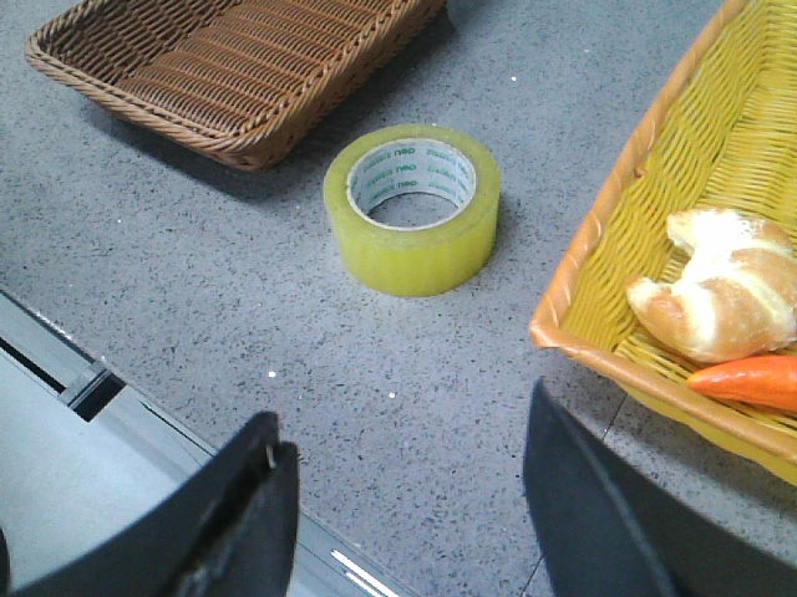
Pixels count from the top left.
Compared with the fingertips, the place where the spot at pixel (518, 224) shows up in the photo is higher.
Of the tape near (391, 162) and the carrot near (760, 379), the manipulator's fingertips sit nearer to the carrot.
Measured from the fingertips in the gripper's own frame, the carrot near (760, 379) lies 6.8 inches to the right, 3.1 inches down and 6.6 inches forward.
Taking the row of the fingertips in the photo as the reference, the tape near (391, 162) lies above it.
